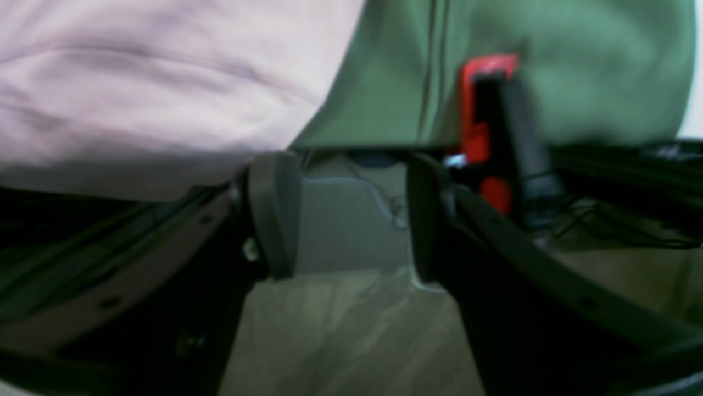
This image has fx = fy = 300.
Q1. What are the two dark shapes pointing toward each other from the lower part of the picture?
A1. They are the two fingers of a gripper.

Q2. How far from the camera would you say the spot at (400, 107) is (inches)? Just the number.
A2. 6.6

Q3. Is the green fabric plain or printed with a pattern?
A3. Plain

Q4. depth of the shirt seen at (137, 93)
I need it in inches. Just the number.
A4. 5.6

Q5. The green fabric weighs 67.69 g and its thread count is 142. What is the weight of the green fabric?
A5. 67.69 g

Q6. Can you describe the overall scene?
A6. A dark two-fingered gripper is held open below pieces of pale pink and green fabric. A red and black object is next to the green fabric on the right, and there are thin cables and a grey surface behind. The picture is rather blurry.

